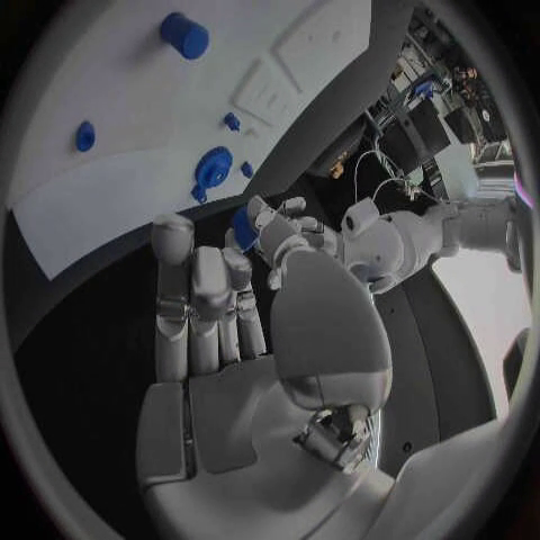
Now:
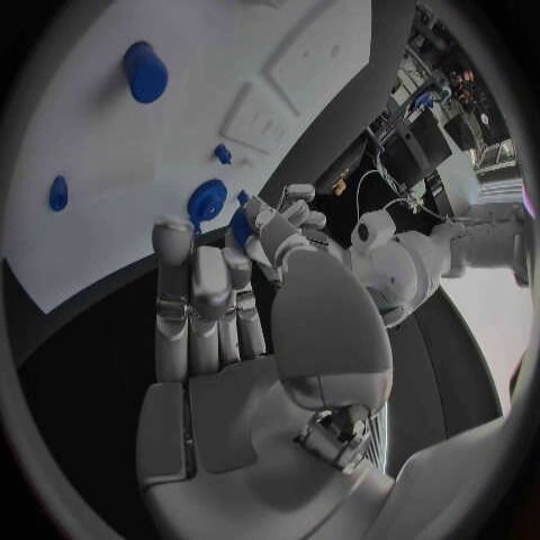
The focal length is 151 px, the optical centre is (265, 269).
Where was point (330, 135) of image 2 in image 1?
[329, 115]
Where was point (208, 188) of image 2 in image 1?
[216, 154]
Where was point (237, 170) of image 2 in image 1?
[243, 139]
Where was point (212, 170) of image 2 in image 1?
[220, 136]
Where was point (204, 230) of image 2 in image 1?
[210, 197]
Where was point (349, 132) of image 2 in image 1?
[348, 113]
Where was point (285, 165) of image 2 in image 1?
[285, 141]
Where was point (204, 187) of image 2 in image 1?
[212, 153]
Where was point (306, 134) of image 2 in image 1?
[307, 111]
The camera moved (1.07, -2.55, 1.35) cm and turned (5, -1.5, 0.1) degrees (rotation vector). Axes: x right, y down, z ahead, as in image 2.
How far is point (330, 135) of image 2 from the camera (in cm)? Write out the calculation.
In image 1: (329, 115)
Lens distortion: too large to triangulate
Estimated depth ≈ 30.5 cm
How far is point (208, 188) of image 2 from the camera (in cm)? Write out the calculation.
In image 1: (216, 154)
Lens distortion: too large to triangulate
Estimated depth ≈ 17.1 cm
